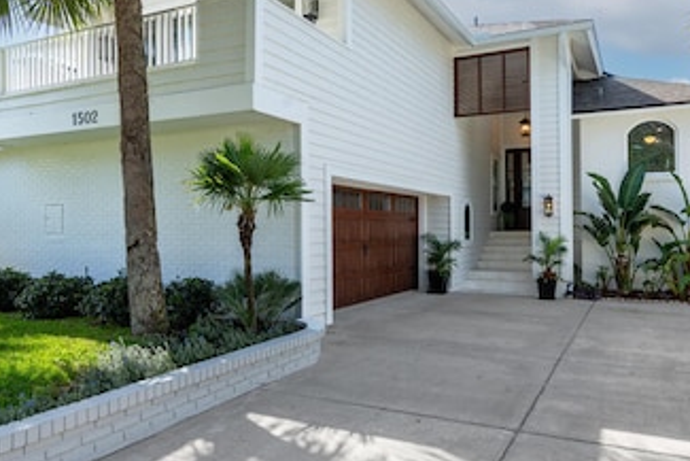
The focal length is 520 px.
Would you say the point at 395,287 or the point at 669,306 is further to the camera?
the point at 395,287

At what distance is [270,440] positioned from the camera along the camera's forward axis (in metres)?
4.20

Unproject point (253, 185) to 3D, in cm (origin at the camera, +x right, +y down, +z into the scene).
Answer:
(-95, -50, 595)

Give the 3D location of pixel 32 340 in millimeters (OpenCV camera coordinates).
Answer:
(-3432, 1239, 6354)

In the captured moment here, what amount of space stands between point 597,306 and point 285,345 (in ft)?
23.6

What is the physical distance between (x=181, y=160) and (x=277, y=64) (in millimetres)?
2439

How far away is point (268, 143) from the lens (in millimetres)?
7889

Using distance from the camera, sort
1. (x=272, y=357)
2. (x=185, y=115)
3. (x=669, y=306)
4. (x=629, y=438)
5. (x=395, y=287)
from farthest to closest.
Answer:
1. (x=395, y=287)
2. (x=669, y=306)
3. (x=185, y=115)
4. (x=272, y=357)
5. (x=629, y=438)

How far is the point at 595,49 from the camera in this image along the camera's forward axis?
1333cm

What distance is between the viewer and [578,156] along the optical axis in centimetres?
1302

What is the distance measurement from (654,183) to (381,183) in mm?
7295

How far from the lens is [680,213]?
37.3ft

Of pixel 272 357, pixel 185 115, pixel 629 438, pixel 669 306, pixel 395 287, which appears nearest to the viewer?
pixel 629 438

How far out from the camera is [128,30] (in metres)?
5.87

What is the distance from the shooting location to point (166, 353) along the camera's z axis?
17.0 ft

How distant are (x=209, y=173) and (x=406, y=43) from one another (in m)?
6.41

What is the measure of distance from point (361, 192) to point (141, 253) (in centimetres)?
538

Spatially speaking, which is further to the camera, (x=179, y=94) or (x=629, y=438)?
(x=179, y=94)

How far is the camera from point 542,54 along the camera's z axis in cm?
1189

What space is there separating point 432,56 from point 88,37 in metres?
6.99

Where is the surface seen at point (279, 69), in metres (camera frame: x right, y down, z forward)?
(-0.83, -2.23, 7.29)

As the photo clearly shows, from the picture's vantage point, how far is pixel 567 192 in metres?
11.9

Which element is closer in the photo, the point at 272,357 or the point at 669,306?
the point at 272,357
